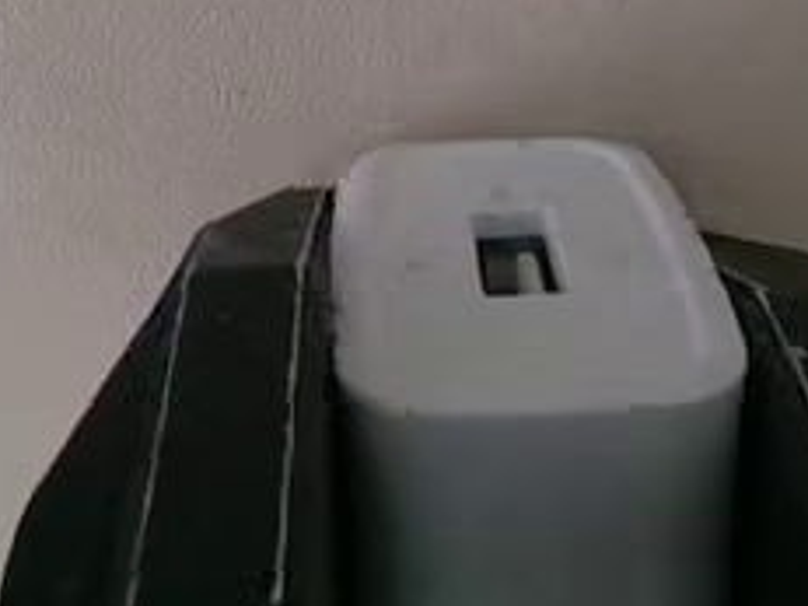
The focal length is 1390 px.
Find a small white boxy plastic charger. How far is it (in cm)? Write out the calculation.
Position in the image: (540, 359)
Endpoints: (355, 536), (726, 526)
Size in the image = √((726 − 355)² + (536 − 526)²) = 371 px
Physical size ≈ 2.0 cm
Depth = focal length × physical size / size in the image = 1390 × 2.0 / 371 = 7.5 cm
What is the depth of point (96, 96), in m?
0.104
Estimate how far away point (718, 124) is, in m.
0.098
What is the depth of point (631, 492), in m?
0.072
